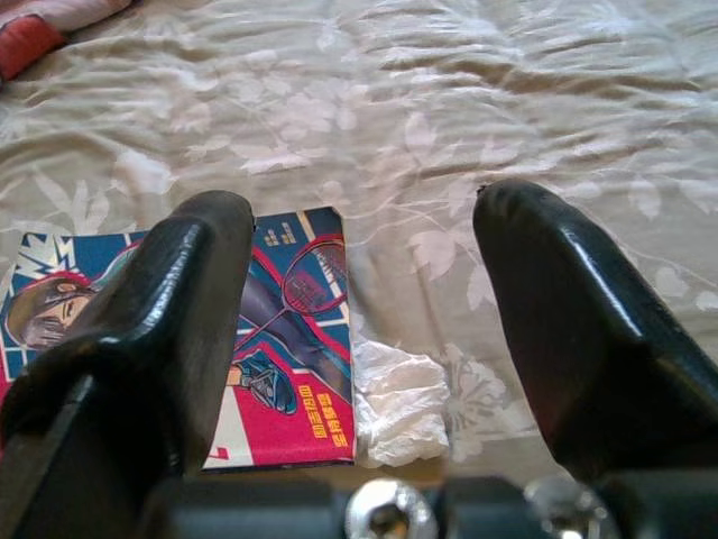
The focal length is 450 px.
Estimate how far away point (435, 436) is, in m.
0.21
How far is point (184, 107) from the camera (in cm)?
36.0
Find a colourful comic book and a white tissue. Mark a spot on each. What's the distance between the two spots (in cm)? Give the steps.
Colourful comic book: pixel (285, 414), depth ≈ 21.9 cm
White tissue: pixel (399, 386), depth ≈ 22.7 cm
Difference in the image plane ≈ 5.8 cm
Depth difference = 22.7 - 21.9 = 0.8 cm
Distance = √(difference in the image plane² + depth difference²) = √(5.8² + 0.8²) = 5.9 cm
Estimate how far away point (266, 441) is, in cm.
21.3
